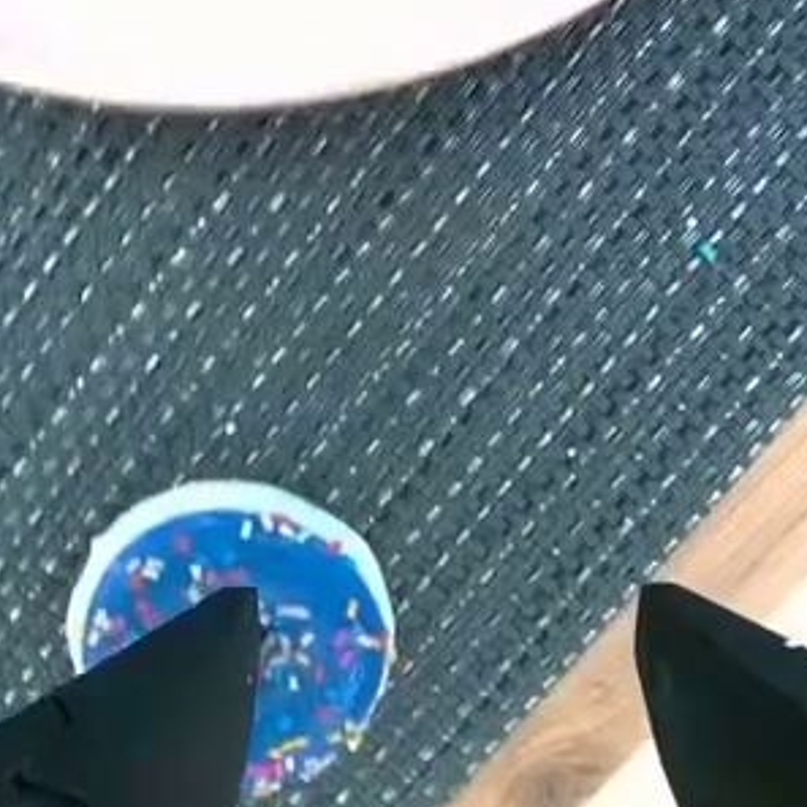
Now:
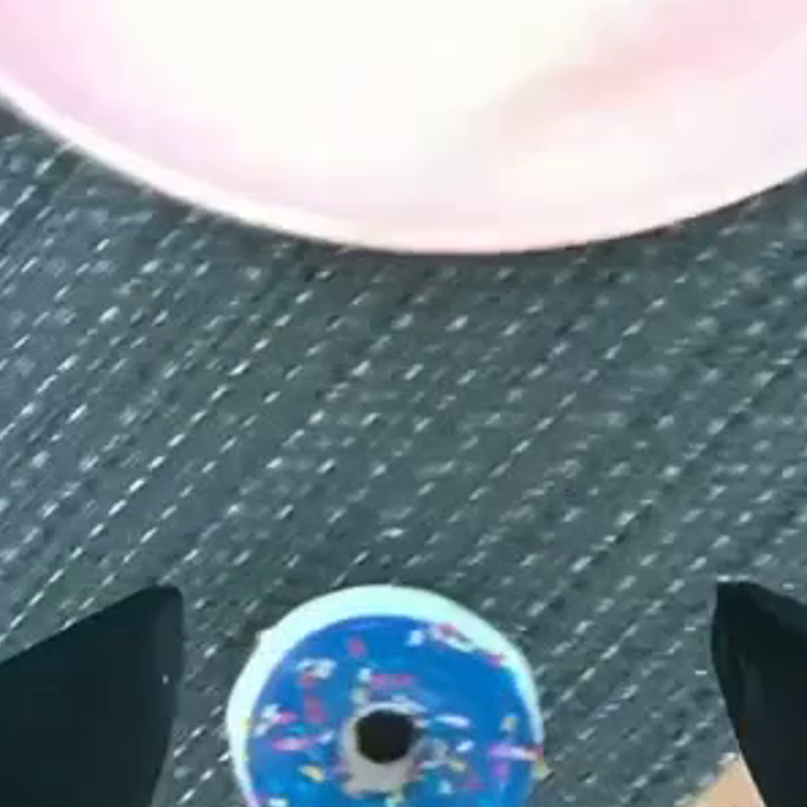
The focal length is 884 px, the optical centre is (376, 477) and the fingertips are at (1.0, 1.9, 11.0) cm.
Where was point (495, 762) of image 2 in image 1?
[340, 651]
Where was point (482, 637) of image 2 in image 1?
[320, 525]
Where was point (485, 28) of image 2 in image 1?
out of view
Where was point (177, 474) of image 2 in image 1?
out of view
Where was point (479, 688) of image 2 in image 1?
[321, 579]
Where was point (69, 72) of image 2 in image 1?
out of view
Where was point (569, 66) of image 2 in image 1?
out of view
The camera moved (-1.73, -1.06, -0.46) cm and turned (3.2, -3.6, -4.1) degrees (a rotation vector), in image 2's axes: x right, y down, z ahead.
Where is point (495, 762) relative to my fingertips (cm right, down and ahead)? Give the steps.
Match in image 1: (340, 651)
Lens distortion: small
Without the rotation = (340, 651) rotated by (-3.2, 3.6, 4.1) degrees = (381, 702)
Shift in x = 381 - 495 = -114 px
Pixels from centre = 381 - 376 = 5 px
Depth = (focal length · move right - pixels from centre · move ahead) / shift = (884 · (-1.73) - 5 · (-0.46)) / (-114) = (-1529.32 - (-2.3)) / (-114) = -1527.02 / (-114) = 13.4 cm
Right of the camera = (x - centre x) · depth / focal length = (495 - 376) · 13.4 / 884 = 1.8 cm
Down from the camera = (y - centre y) · depth / focal length = (762 - 477) · 13.4 / 884 = 4.3 cm
Offset = (right, down, depth) - fingertips = (1.8, 4.3, 13.4) - (1.0, 1.9, 11.0) = (0.8, 2.4, 2.4) cm
Between the fingers? no
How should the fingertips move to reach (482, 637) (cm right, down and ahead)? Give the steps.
Match in image 1: (320, 525)
Lens distortion: small
Without the rotation = (320, 525) rotated by (-3.2, 3.6, 4.1) degrees = (370, 572)
Shift in x = 370 - 482 = -112 px
Pixels from centre = 370 - 376 = -6 px
Depth = (focal length · move right - pixels from centre · move ahead) / shift = (884 · (-1.73) - (-6) · (-0.46)) / (-112) = (-1529.32 - 2.76) / (-112) = -1532.08 / (-112) = 13.7 cm
Right of the camera = (x - centre x) · depth / focal length = (482 - 376) · 13.7 / 884 = 1.6 cm
Down from the camera = (y - centre y) · depth / focal length = (637 - 477) · 13.7 / 884 = 2.5 cm
Offset = (right, down, depth) - fingertips = (1.6, 2.5, 13.7) - (1.0, 1.9, 11.0) = (0.6, 0.6, 2.7) cm
Between the fingers? no
